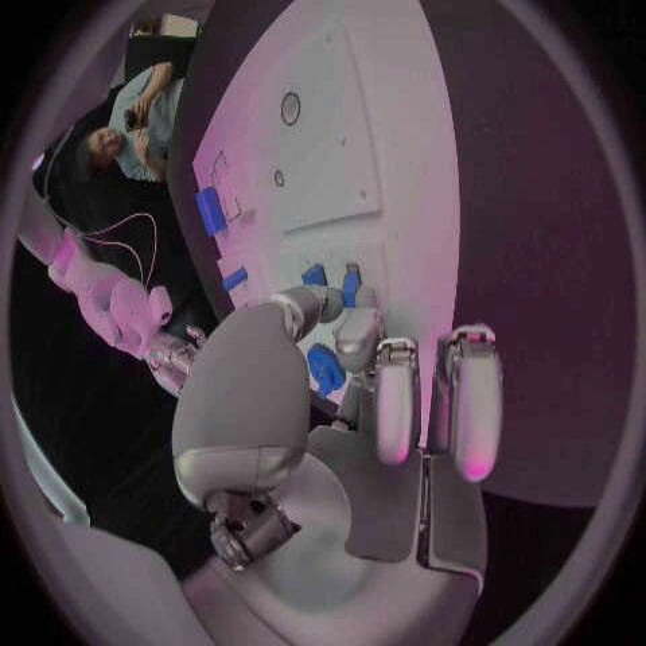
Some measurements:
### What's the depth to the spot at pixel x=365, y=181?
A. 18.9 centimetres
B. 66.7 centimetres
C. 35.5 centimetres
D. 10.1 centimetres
D

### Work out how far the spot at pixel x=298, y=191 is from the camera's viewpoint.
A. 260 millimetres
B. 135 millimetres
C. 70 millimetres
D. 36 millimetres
B

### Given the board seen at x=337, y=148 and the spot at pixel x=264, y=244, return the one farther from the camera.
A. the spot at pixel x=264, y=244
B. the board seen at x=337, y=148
A

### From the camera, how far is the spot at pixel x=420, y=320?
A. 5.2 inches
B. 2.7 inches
A

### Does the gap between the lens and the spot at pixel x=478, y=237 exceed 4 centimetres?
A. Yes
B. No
A

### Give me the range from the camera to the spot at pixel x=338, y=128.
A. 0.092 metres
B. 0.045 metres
A

